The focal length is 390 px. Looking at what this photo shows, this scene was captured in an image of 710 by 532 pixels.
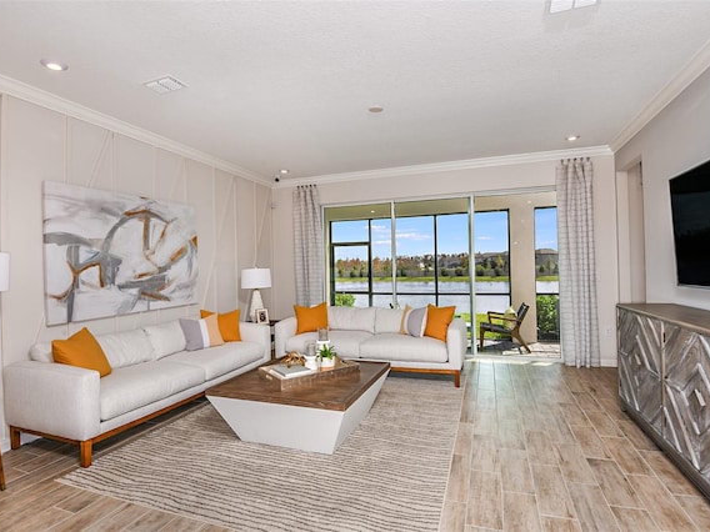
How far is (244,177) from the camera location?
5750mm

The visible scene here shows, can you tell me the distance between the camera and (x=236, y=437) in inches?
120

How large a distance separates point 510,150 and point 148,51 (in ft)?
13.5

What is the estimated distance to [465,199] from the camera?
18.5ft

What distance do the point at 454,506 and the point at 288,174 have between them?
500 cm

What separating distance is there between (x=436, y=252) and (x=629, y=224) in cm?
245

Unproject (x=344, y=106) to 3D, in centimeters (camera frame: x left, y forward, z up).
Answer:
(9, 351, 144)

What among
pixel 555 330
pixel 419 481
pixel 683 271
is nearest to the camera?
pixel 419 481

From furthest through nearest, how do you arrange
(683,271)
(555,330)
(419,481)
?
(555,330) > (683,271) > (419,481)

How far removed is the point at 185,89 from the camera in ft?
10.2

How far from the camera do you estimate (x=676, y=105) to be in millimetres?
3175

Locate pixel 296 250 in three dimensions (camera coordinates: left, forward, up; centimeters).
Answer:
(94, 633, 25)

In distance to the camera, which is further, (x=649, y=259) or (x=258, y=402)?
(x=649, y=259)

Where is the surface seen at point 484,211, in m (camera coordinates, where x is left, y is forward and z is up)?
(-1.86, 5.56, 0.78)

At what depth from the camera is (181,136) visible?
4250 millimetres

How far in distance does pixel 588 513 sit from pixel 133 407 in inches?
120

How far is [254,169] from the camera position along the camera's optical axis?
5.66 m

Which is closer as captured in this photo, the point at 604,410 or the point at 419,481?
the point at 419,481

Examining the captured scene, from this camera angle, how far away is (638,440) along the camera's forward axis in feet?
9.30

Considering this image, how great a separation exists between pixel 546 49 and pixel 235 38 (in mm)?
2032

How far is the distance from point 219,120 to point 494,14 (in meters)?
2.64

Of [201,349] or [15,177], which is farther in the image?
[201,349]

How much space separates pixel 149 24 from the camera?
2.27m
